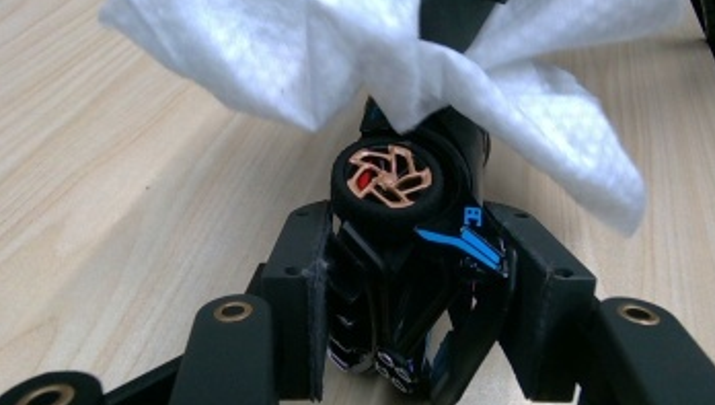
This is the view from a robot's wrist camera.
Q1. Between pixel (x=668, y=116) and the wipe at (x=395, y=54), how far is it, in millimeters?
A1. 205 mm

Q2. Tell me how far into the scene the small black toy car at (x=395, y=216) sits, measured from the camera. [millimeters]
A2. 79 mm

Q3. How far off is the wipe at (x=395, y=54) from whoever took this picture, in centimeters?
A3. 7.6 cm

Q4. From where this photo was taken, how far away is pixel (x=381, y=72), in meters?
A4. 0.079 m

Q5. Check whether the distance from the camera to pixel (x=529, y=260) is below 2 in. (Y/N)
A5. N

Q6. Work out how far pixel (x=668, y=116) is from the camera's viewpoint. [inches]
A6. 8.5 in

